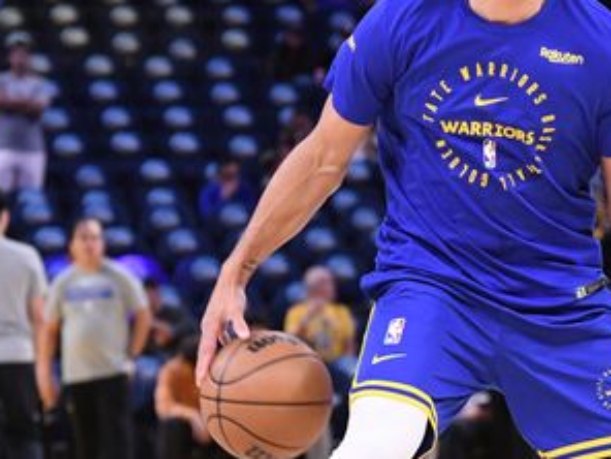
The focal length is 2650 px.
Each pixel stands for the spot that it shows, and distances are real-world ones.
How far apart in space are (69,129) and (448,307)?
645 inches

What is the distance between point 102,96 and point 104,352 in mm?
7189

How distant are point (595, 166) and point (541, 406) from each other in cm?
57

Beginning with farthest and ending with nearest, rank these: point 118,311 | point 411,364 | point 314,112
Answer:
point 314,112 → point 118,311 → point 411,364

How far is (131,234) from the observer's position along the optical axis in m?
20.5

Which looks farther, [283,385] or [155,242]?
[155,242]

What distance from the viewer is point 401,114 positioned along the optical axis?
19.5 feet

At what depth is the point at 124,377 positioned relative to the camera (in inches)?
620

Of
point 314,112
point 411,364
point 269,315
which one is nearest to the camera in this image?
point 411,364

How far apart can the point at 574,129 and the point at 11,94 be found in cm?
1461

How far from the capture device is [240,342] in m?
6.07

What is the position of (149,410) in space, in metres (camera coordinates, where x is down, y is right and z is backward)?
(1.20, -1.04, -17.75)

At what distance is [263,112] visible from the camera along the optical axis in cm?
2257

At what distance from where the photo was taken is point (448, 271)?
19.4 ft

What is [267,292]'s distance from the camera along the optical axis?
20.1 meters

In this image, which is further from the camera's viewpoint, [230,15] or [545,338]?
[230,15]

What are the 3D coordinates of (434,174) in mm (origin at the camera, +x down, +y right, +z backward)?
(-122, 288, -5926)

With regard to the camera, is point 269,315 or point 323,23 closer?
point 269,315

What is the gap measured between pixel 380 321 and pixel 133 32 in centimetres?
1778

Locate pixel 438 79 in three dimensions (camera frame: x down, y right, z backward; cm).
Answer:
(-33, 29, -585)

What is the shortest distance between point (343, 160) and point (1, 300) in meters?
8.03

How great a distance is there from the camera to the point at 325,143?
5.97m

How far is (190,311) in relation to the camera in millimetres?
19350
